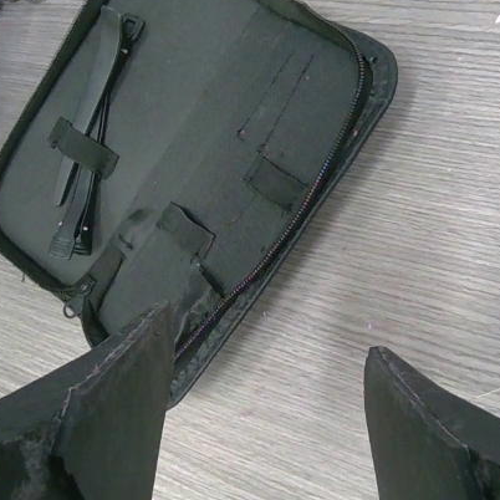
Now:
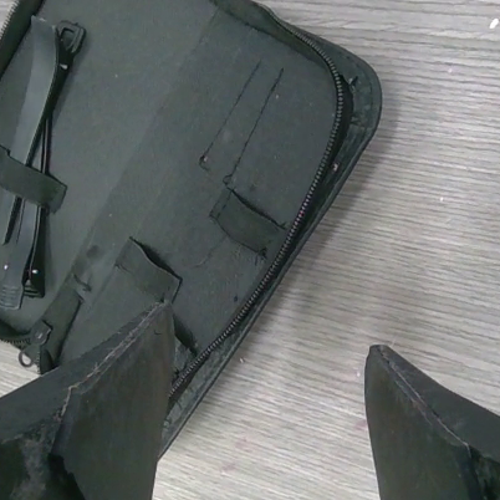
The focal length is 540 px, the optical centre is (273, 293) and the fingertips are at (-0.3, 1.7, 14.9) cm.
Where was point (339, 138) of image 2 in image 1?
[359, 108]
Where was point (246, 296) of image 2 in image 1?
[271, 245]
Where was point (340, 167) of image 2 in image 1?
[359, 133]
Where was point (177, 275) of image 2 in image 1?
[211, 232]
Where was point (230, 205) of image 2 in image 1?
[262, 170]
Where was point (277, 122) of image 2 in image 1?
[307, 99]
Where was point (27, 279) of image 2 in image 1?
[78, 235]
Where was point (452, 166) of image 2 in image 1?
[459, 140]
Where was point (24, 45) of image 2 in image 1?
[92, 32]
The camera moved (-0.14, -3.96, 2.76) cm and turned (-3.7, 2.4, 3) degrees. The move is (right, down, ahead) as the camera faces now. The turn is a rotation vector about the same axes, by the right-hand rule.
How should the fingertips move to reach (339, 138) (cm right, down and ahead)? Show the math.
In image 1: (359, 108)
Lens distortion: small
Without the rotation = (359, 108) rotated by (3.7, -2.4, -3) degrees = (327, 65)
Parallax in y = 65 − 138 = -73 px
Pixels from centre = 65 − 293 = -228 px
Depth = (focal length × move down − pixels from centre × move ahead) / parallax = (540 × (-3.96) − (-228) × 2.76) / (-73) = (-2138.4 − (-629.28)) / (-73) = -1509.12 / (-73) = 20.7 cm
Right of the camera = (x − centre x) × depth / focal length = (339 − 273) × 20.7 / 540 = 2.5 cm
Down from the camera = (y − centre y) × depth / focal length = (138 − 293) × 20.7 / 540 = -5.9 cm
From the fingertips = (right, down, depth) − fingertips = (2.5, -5.9, 20.7) − (-0.3, 1.7, 14.9) = (2.8, -7.6, 5.8) cm
Between the fingers? no
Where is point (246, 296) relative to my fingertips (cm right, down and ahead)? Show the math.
In image 1: (271, 245)
Lens distortion: small
Without the rotation = (271, 245) rotated by (3.7, -2.4, -3) degrees = (245, 210)
Parallax in y = 210 − 296 = -86 px
Pixels from centre = 210 − 293 = -83 px
Depth = (focal length × move down − pixels from centre × move ahead) / parallax = (540 × (-3.96) − (-83) × 2.76) / (-86) = (-2138.4 − (-229.08)) / (-86) = -1909.32 / (-86) = 22.2 cm
Right of the camera = (x − centre x) × depth / focal length = (246 − 273) × 22.2 / 540 = -1.1 cm
Down from the camera = (y − centre y) × depth / focal length = (296 − 293) × 22.2 / 540 = 0.1 cm
From the fingertips = (right, down, depth) − fingertips = (-1.1, 0.1, 22.2) − (-0.3, 1.7, 14.9) = (-0.8, -1.6, 7.3) cm
Between the fingers? no
